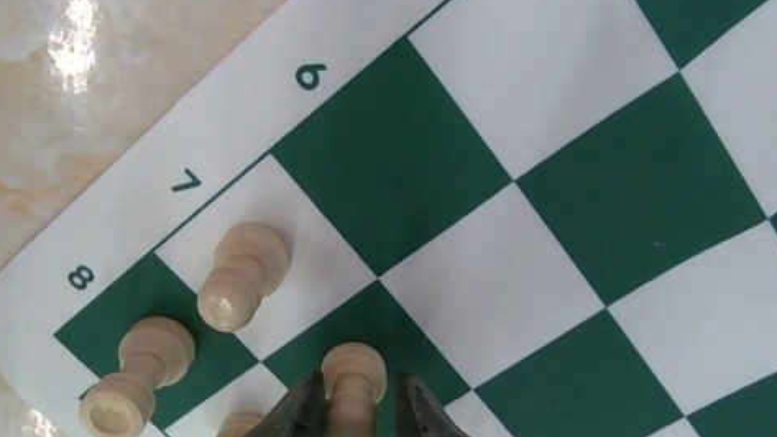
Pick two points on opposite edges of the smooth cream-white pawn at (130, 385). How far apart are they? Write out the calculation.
Real size ≈ 3.2 cm
Edge pixels: (95, 434), (178, 323)
Apparent size = √((178 - 95)² + (434 - 323)²) = 139 px
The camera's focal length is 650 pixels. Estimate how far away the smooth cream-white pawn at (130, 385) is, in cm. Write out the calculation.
Distance = focal length × real size / apparent size = 650 × 3.2 / 139 = 15.0 cm
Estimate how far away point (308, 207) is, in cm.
14.2
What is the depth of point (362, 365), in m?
0.149
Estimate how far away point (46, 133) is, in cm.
14.1
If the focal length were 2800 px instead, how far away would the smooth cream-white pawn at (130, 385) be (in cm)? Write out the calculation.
Distance = focal length × real size / apparent size = 2800 × 3.2 / 139 = 64.5 cm
